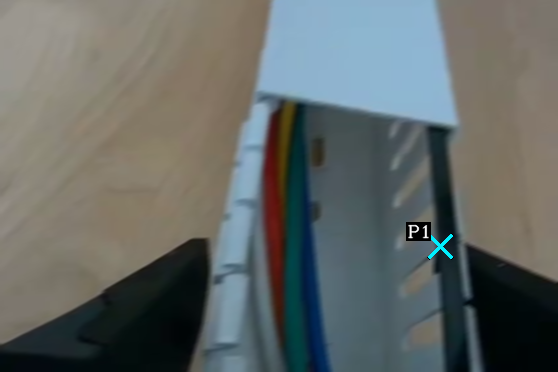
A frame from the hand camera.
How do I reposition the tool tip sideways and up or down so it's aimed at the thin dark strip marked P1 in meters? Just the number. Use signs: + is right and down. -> +0.022, -0.013
